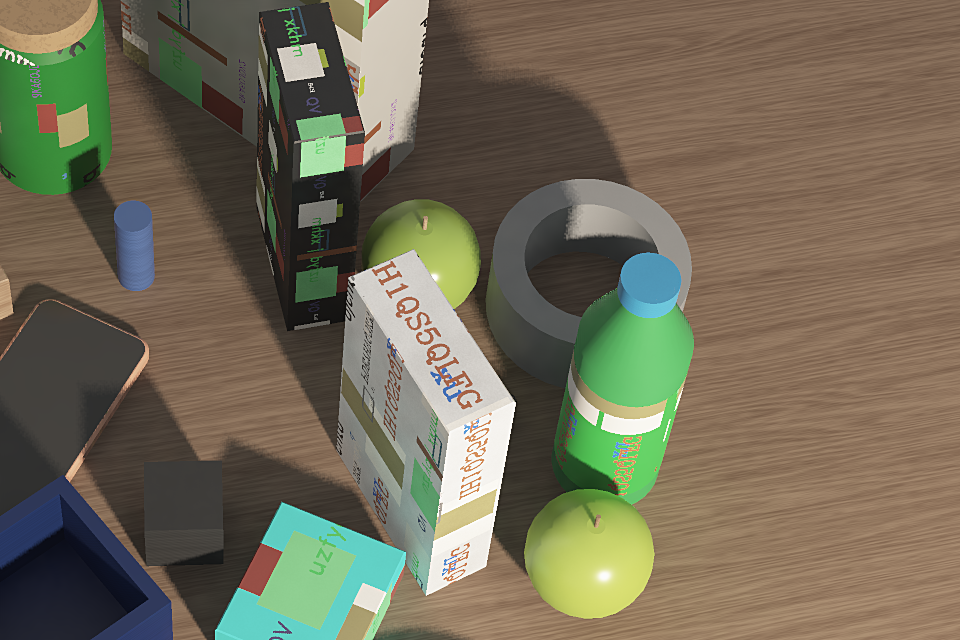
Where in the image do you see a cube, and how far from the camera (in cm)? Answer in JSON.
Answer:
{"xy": [183, 513], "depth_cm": 134.8}

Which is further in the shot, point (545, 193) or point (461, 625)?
point (545, 193)

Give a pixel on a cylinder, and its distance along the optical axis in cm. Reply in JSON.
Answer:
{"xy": [134, 245], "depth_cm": 142.7}

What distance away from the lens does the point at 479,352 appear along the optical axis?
1257mm

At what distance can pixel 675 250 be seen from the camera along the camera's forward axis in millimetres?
1452

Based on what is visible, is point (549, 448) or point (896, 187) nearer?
point (549, 448)

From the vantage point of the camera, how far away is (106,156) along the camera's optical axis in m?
1.496

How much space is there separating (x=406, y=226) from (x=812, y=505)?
270mm

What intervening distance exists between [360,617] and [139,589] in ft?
0.375

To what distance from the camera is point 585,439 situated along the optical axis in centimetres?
136.4

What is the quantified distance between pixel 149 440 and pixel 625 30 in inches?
15.90

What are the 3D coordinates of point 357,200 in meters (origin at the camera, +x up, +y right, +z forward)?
(0.063, -0.064, 1.365)

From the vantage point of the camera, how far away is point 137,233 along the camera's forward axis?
141.8 cm

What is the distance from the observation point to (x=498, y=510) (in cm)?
141.0

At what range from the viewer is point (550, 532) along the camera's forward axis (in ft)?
4.405

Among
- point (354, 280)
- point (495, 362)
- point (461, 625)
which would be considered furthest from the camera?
point (495, 362)

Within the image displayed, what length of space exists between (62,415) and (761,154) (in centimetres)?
44.5

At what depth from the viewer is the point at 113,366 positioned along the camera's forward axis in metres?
1.429

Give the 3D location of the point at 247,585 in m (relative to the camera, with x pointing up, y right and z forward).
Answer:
(-0.137, -0.120, 1.342)
